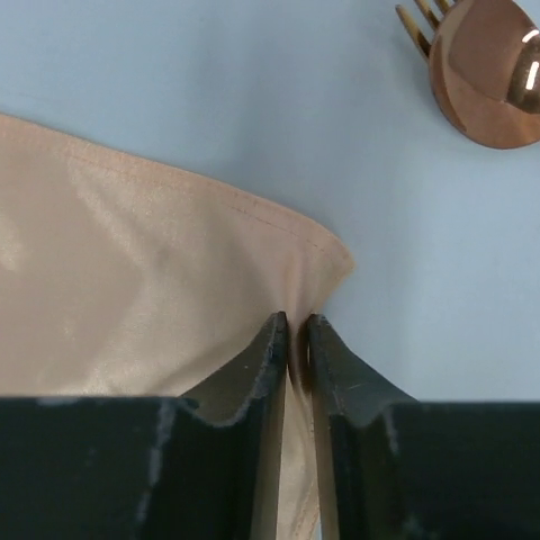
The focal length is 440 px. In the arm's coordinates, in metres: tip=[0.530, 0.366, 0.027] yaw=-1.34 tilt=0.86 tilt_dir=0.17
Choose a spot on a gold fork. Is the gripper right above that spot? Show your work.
Gold fork: pixel (414, 33)
Spot straight below the gripper: (296, 321)
Gap right in the picture ≈ 0.042 m
Gap up in the picture ≈ 0.098 m
Picture right, in the arm's axes = (cos(yaw), sin(yaw)) = (cos(-1.34), sin(-1.34)) = (0.229, -0.973)
Picture up, in the arm's axes = (-sin(yaw), cos(yaw)) = (0.973, 0.229)
Move = gap right · picture right + gap up · picture up = 0.042 · (0.229, -0.973) + 0.098 · (0.973, 0.229) = (0.105, -0.018) m
Goal = tip + move = (0.530, 0.366) + (0.105, -0.018) = (0.635, 0.348) m
Distance to move = √(0.105² + (-0.018)²) = 0.107 m
Lined up (within 0.02 m)? 0.107 ≥ 0.02, so no
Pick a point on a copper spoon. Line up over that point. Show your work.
Copper spoon: pixel (493, 73)
Spot straight below the gripper: (296, 321)
Gap right in the picture ≈ 0.066 m
Gap up in the picture ≈ 0.082 m
Picture right, in the arm's axes = (cos(yaw), sin(yaw)) = (cos(-1.34), sin(-1.34)) = (0.229, -0.973)
Picture up, in the arm's axes = (-sin(yaw), cos(yaw)) = (0.973, 0.229)
Move = gap right · picture right + gap up · picture up = 0.066 · (0.229, -0.973) + 0.082 · (0.973, 0.229) = (0.095, -0.045) m
Goal = tip + move = (0.530, 0.366) + (0.095, -0.045) = (0.625, 0.321) m
Distance to move = √(0.095² + (-0.045)²) = 0.105 m
Already lined up (within 0.02 m)? 0.105 ≥ 0.02, so no
